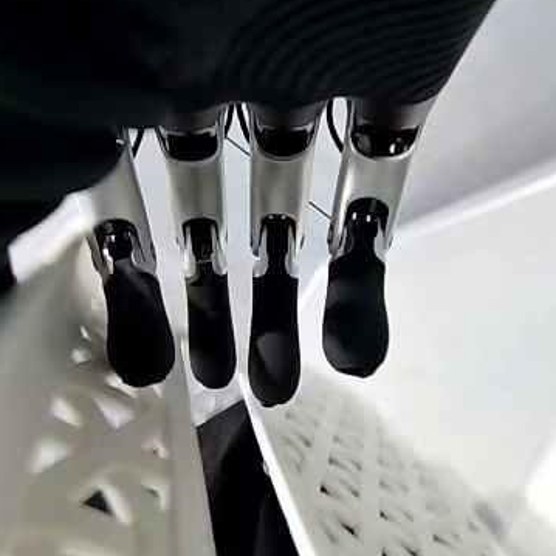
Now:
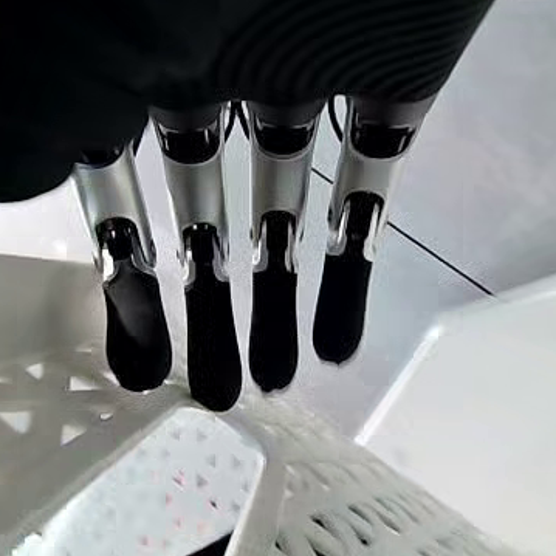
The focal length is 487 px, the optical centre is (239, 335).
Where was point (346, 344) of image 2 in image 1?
moved
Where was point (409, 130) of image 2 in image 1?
on the gripper
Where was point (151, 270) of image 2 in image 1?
on the gripper
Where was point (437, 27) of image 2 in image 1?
on the gripper
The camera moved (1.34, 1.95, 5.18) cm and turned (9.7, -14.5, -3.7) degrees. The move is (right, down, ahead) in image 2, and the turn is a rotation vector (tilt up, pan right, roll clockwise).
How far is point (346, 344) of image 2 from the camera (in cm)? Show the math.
Same point in image 1: it moved, so can't triangulate
Depth by eye ≈ 15.0 cm
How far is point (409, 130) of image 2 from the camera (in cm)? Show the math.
Same point in image 1: it moves with the camera, so can't triangulate
Depth by eye ≈ 10.6 cm
